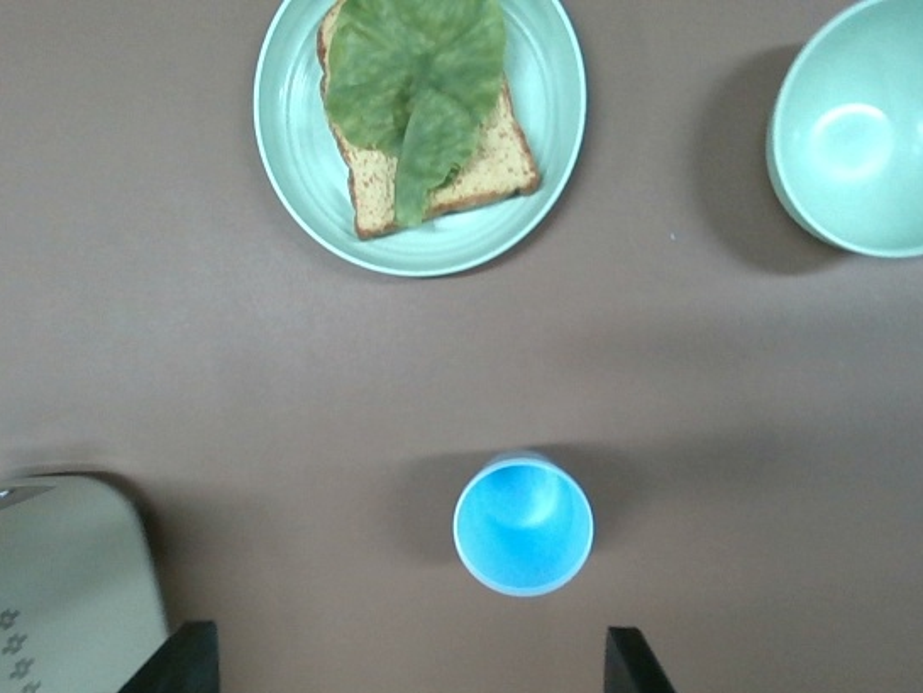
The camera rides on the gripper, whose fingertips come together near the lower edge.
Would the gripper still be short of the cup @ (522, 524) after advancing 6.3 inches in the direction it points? yes
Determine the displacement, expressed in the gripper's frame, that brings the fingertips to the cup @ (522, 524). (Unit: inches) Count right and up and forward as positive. 2.2, -1.5, 11.0
